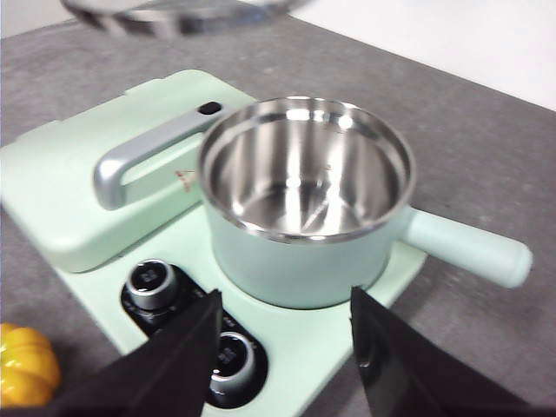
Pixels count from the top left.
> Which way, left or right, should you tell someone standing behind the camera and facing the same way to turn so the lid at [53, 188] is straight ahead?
Left
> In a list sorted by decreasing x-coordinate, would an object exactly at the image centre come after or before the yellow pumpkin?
Before
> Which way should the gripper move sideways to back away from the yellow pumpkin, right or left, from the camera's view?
Right
